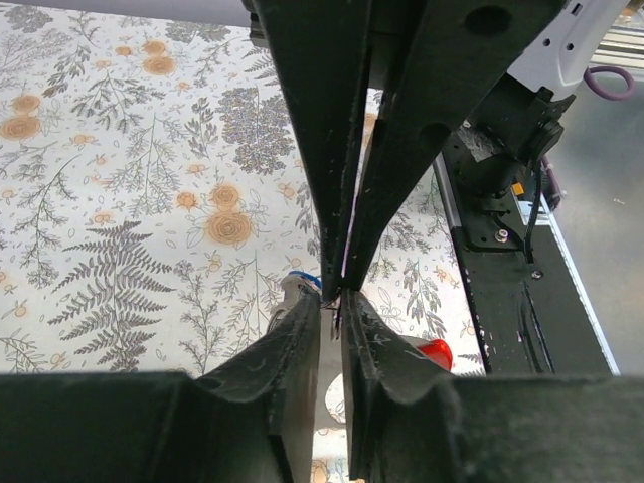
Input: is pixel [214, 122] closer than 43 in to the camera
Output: Yes.
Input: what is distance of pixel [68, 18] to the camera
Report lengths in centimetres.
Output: 60.3 cm.
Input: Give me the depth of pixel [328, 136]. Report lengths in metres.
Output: 0.103 m.
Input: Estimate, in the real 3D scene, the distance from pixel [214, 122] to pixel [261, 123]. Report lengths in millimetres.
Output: 55 mm.
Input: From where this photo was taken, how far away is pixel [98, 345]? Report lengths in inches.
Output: 14.0 in.
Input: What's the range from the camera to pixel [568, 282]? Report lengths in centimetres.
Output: 44.3 cm.
